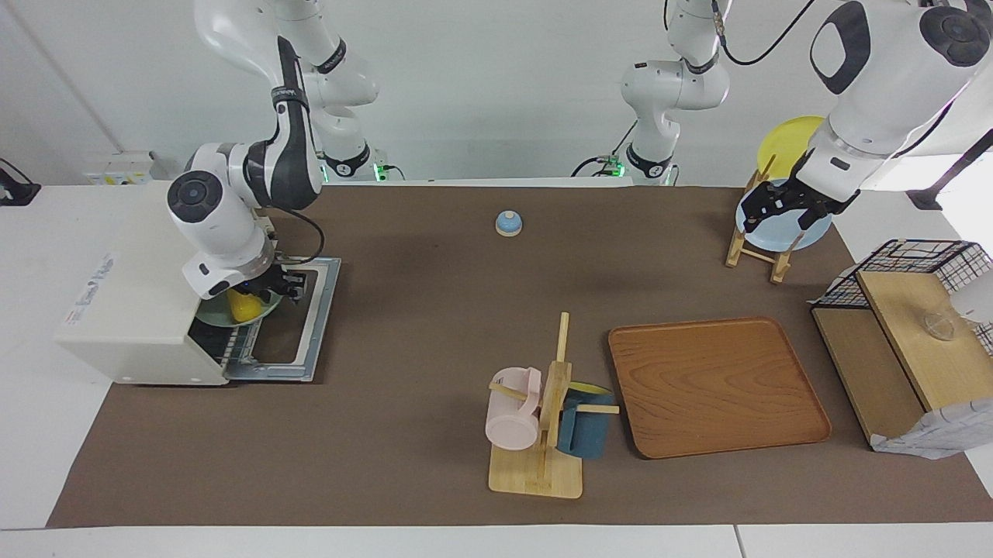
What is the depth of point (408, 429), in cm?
87.5
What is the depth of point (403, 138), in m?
1.86
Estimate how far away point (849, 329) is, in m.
0.99
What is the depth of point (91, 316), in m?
0.76
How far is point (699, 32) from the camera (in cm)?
99.5
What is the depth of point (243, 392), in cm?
90.5
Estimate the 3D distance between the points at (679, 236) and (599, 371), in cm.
42.3
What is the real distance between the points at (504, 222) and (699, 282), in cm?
46.4
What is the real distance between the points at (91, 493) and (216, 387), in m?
0.23
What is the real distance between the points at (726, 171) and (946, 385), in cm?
145.3
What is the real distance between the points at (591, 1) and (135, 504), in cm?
167.0
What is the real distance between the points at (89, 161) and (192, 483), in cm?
168.3
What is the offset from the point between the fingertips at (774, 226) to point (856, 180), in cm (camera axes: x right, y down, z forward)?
-2.5, -3.1, -21.0
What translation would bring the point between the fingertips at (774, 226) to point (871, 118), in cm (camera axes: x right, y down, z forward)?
-3.1, -9.5, -24.0
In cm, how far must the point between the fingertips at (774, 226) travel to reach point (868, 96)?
27.6
